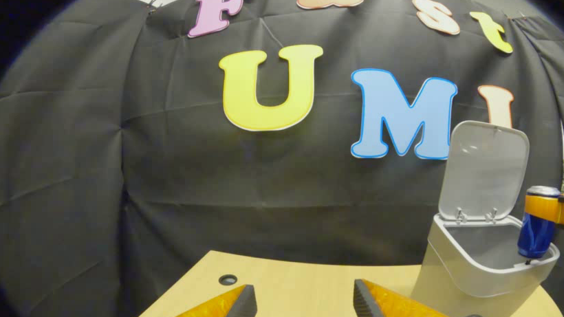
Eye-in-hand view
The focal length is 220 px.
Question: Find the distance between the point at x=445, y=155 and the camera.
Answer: Somewhere near 0.604 m.

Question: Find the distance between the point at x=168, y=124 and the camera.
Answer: Somewhere near 0.787 m.

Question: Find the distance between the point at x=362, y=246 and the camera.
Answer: Somewhere near 0.683 m.

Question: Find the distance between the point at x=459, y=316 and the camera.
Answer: Somewhere near 0.147 m.

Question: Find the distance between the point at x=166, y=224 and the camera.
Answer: Somewhere near 0.832 m.

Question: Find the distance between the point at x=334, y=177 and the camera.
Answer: Somewhere near 0.687 m.

